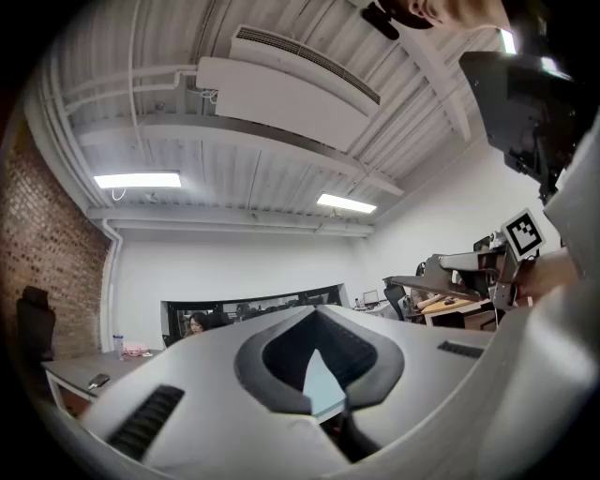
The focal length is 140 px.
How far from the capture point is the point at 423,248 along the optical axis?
2203 mm

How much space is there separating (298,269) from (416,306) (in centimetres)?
201.2

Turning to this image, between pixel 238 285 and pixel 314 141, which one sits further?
pixel 238 285

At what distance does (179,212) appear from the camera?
5.276ft

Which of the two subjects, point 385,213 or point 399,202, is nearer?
point 399,202

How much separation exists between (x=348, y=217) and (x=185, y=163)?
318.1 cm

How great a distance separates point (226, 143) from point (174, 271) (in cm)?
202.7

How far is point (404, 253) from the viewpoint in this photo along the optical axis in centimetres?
252.5

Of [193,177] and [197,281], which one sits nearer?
[193,177]

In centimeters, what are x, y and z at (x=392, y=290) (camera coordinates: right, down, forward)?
(120.5, 69.8, 166.0)

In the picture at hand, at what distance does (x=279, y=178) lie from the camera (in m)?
2.008

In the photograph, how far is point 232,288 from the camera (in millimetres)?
2085

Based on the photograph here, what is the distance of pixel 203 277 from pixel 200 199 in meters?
1.273

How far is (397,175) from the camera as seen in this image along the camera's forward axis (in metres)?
2.280

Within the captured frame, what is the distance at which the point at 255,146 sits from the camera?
122.0 centimetres

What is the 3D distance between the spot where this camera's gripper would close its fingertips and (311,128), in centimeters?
152.9

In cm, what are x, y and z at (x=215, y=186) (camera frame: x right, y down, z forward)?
(-129.7, -77.8, 182.6)

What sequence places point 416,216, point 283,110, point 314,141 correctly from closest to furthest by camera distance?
1. point 283,110
2. point 314,141
3. point 416,216

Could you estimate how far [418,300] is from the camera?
1232 mm

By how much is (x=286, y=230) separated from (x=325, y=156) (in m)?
1.375

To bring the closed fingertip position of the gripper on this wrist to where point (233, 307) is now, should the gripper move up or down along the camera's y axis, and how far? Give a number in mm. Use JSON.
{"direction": "down", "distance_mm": 1082}

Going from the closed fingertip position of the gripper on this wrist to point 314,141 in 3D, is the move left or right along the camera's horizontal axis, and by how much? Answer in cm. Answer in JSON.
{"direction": "right", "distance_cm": 13.4}

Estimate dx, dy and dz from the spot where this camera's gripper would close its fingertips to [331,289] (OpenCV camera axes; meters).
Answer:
(0.609, 1.047, 2.819)

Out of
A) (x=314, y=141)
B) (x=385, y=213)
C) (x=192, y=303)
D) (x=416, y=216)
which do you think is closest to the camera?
(x=314, y=141)

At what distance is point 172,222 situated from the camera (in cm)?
163.9

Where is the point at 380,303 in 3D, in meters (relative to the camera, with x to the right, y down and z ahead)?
(1.391, 1.170, 2.235)

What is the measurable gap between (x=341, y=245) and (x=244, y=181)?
8.586 feet
